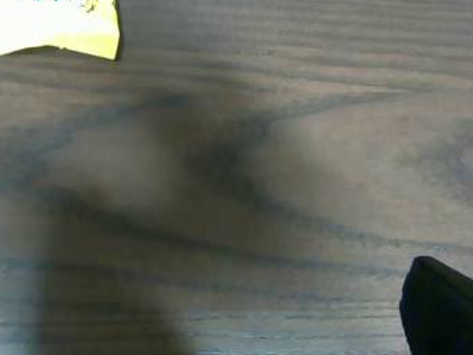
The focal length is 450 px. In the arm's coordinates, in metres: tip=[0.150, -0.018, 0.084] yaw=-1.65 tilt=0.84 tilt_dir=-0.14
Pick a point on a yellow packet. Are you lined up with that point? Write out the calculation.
Yellow packet: at (50, 7)
Spot straight below the gripper: (171, 289)
Gap right in the image ≈ -0.059 m
Gap up in the image ≈ 0.120 m
Image right, in the arm's axes = (cos(yaw), sin(yaw)) = (cos(-1.65), sin(-1.65)) = (-0.079, -0.997)
Image up, in the arm's axes = (-sin(yaw), cos(yaw)) = (0.997, -0.079)
Move = gap right × image right + gap up × image up = -0.059 × (-0.079, -0.997) + 0.120 × (0.997, -0.079) = (0.124, 0.049) m
New position = tip + move = (0.150, -0.018) + (0.124, 0.049) = (0.274, 0.031) m
Distance to move = √(0.124² + 0.049²) = 0.133 m
Lined up (within 0.02 m)? 0.133 ≥ 0.02, so no
